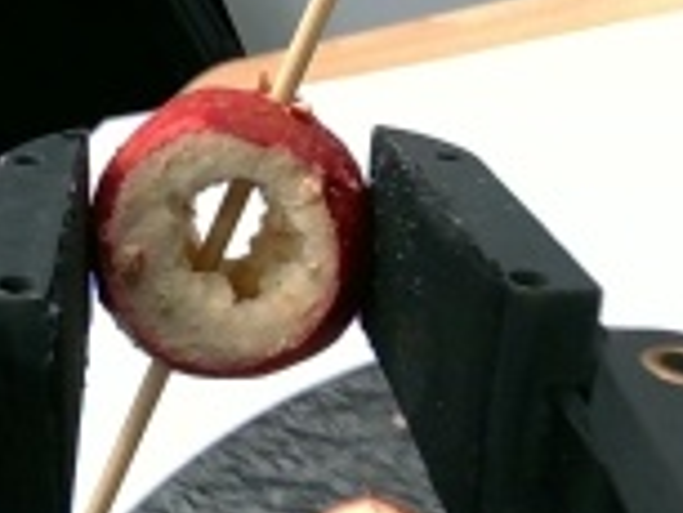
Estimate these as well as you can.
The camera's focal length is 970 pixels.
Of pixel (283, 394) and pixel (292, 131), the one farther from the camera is pixel (283, 394).
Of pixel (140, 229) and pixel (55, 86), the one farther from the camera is pixel (55, 86).
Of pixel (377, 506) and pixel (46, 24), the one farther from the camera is pixel (46, 24).
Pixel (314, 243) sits 90 mm from the camera.
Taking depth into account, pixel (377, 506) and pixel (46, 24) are 1440 mm apart.
